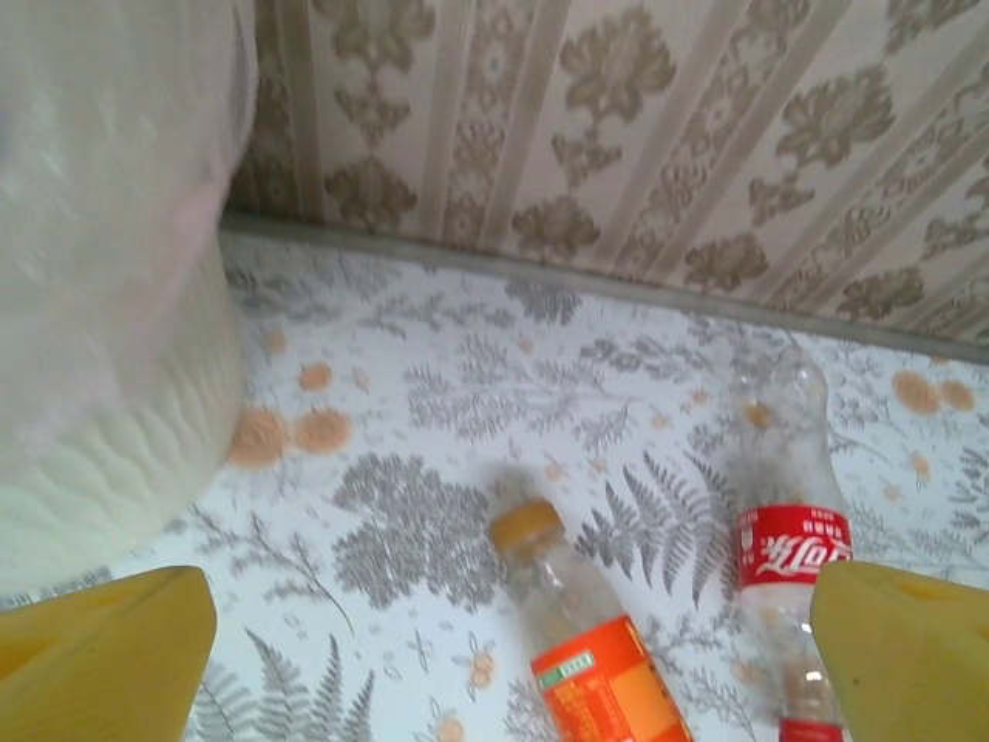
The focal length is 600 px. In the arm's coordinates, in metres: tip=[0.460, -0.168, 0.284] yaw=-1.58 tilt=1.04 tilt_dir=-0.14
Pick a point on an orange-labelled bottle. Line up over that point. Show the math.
Orange-labelled bottle: at (598, 680)
Where the gripper would land: (401, 708)
Gap right in the image ≈ 0.086 m
Gap up in the image ≈ 0.009 m
Image right, in the arm's axes = (cos(yaw), sin(yaw)) = (cos(-1.58), sin(-1.58)) = (-0.009, -1.000)
Image up, in the arm's axes = (-sin(yaw), cos(yaw)) = (1.000, -0.009)
Move = gap right × image right + gap up × image up = 0.086 × (-0.009, -1.000) + 0.009 × (1.000, -0.009) = (0.008, -0.086) m
Target = tip + move = (0.460, -0.168) + (0.008, -0.086) = (0.468, -0.254) m
Length of the move = √(0.008² + (-0.086)²) = 0.086 m
Lined up already (within 0.02 m)? 0.086 ≥ 0.02, so no
